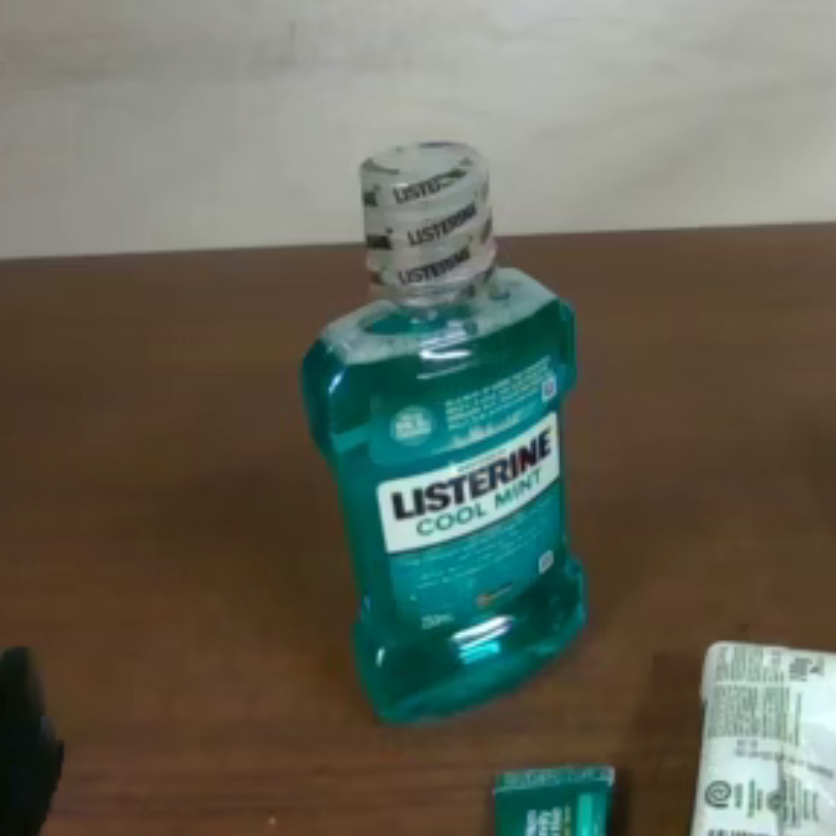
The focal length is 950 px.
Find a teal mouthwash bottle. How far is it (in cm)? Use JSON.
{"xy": [438, 374], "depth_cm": 23.7}
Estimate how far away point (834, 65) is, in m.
0.57
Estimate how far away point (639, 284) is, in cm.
55.4
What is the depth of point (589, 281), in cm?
56.2
